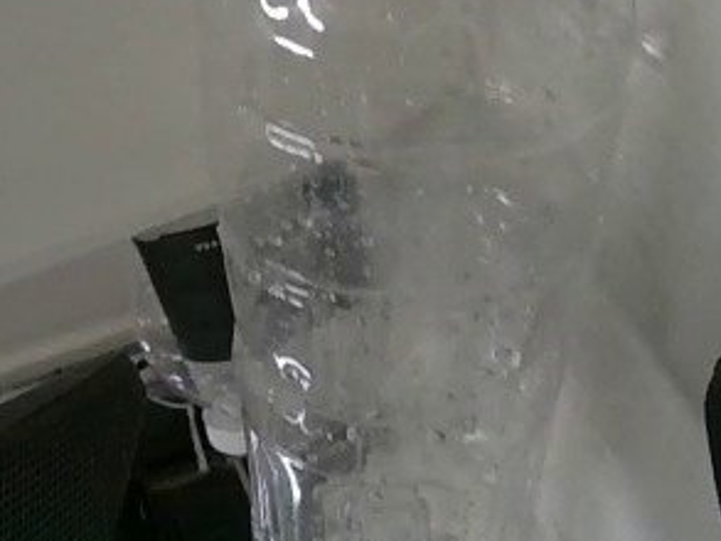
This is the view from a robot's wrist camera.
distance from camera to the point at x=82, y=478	13 cm
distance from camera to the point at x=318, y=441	18 cm
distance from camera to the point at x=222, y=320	30 cm
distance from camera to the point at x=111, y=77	16 cm
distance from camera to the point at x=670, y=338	15 cm
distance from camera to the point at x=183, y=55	16 cm
